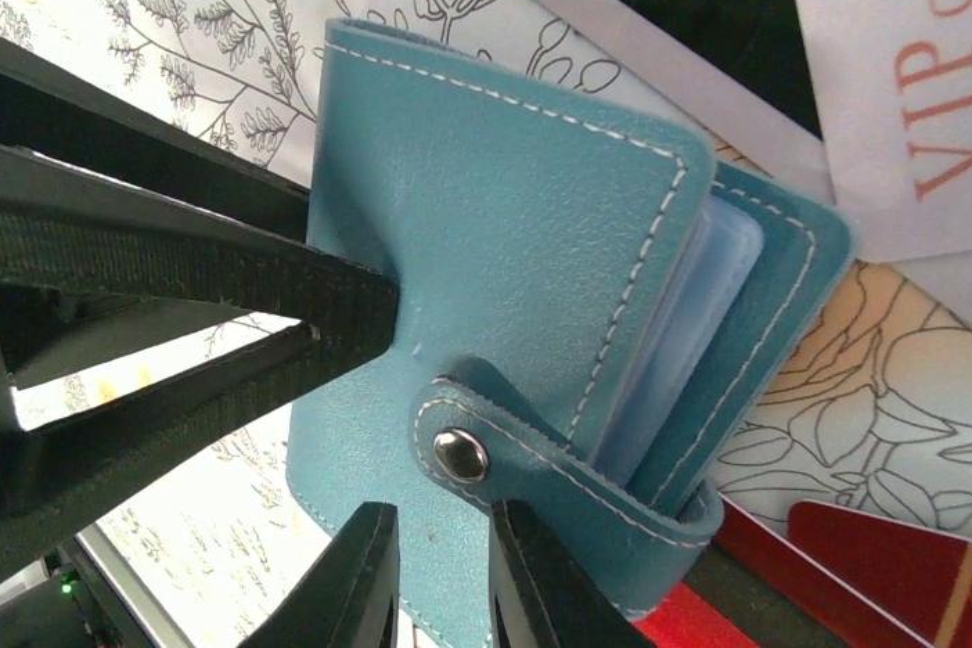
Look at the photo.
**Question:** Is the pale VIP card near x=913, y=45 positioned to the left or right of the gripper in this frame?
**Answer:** Right.

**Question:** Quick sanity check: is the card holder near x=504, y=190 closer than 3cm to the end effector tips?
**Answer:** No.

